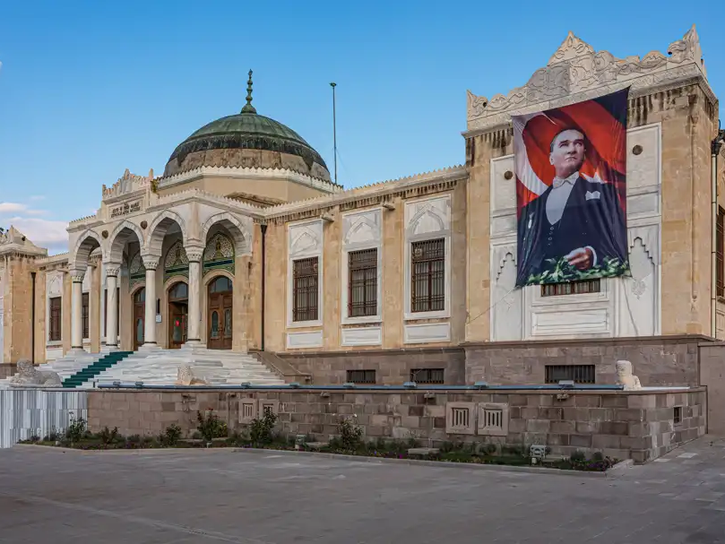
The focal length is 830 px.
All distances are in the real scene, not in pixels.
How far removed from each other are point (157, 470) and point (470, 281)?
10160 mm

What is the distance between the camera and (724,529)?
8.94m

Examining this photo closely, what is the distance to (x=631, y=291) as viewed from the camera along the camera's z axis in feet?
62.4

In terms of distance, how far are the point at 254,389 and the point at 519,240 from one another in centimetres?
742

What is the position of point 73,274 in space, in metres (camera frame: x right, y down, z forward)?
(-10.95, 0.10, 30.85)

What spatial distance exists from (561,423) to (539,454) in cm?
78

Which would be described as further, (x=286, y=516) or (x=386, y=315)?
(x=386, y=315)

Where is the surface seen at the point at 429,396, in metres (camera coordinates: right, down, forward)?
(1.32, 2.46, 16.44)

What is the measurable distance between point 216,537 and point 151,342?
19.3 metres

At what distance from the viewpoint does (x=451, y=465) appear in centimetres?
1451

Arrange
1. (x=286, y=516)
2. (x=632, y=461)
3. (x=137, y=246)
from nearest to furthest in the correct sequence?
(x=286, y=516) → (x=632, y=461) → (x=137, y=246)

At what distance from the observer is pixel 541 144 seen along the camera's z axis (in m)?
20.4

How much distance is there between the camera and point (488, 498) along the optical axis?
10951 mm

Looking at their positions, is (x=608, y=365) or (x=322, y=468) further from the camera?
(x=608, y=365)

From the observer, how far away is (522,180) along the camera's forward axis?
20.7 metres

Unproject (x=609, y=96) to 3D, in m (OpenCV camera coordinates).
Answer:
(5.73, -4.08, 19.55)

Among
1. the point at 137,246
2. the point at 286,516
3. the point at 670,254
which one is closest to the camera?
the point at 286,516

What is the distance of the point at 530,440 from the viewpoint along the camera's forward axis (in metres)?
15.1

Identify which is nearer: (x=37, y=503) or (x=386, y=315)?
(x=37, y=503)

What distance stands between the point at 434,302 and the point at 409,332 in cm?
116

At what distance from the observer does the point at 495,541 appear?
8319mm

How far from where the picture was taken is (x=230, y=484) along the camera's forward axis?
12.5 meters

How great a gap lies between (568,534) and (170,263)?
2338 centimetres
